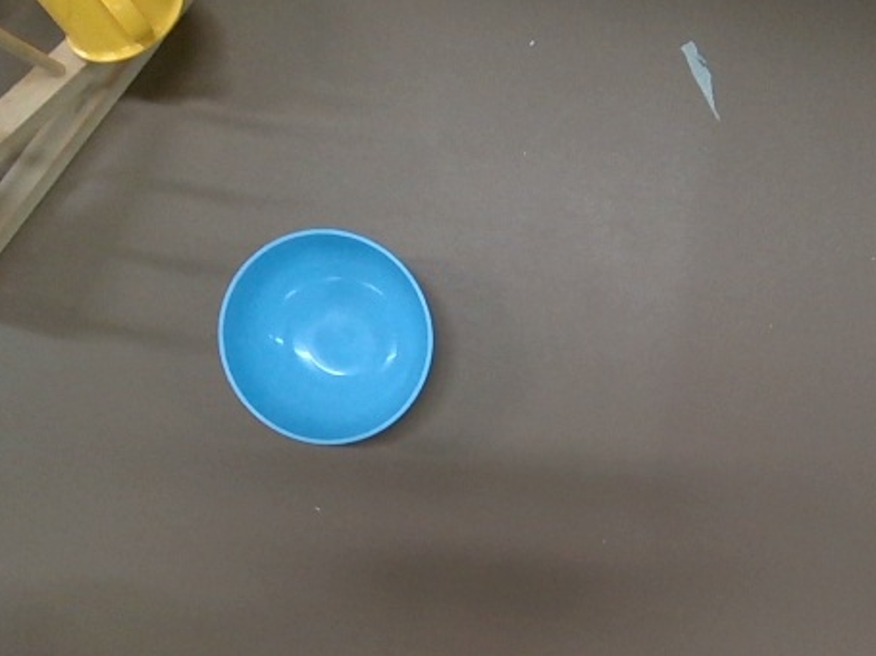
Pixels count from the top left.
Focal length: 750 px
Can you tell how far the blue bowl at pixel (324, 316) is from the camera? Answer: Estimated at 50.3 cm.
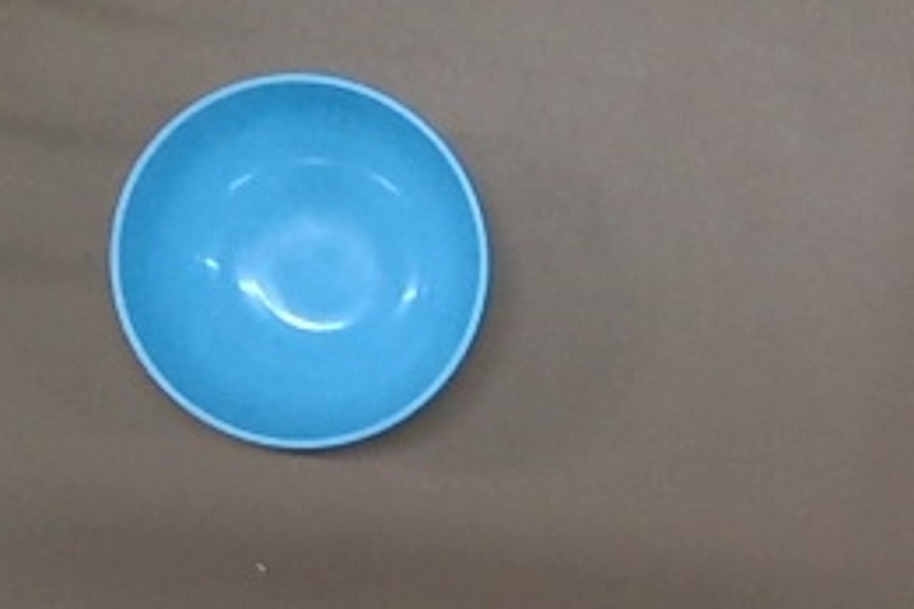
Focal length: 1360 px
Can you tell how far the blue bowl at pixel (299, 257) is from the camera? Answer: Estimated at 52.7 cm.
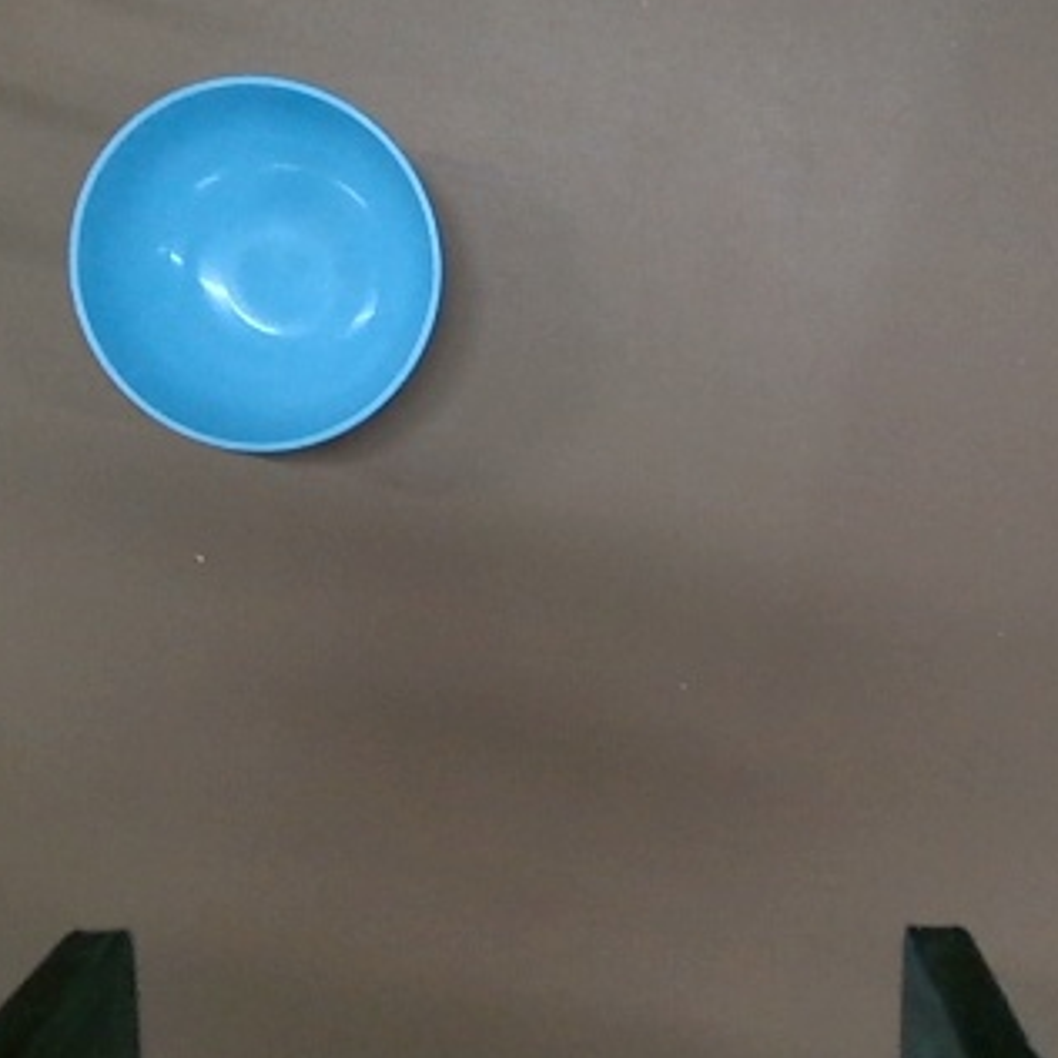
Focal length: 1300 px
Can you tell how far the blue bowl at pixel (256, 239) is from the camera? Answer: Estimated at 50.5 cm.
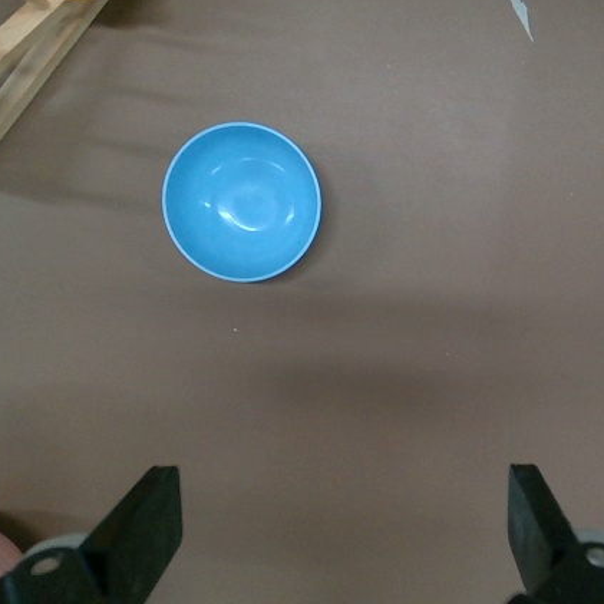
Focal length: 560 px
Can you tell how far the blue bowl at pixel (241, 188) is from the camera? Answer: Estimated at 50.7 cm.
